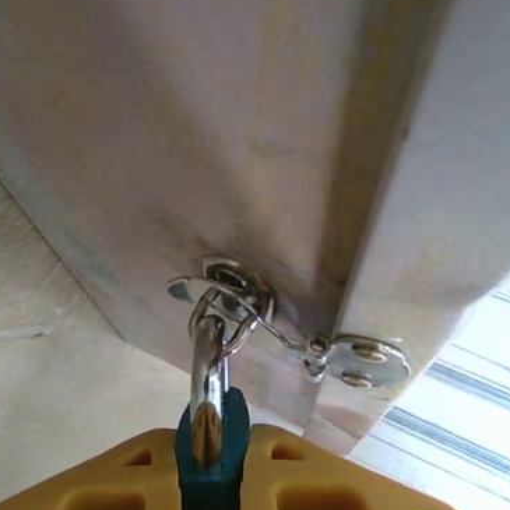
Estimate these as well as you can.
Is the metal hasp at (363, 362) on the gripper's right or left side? right
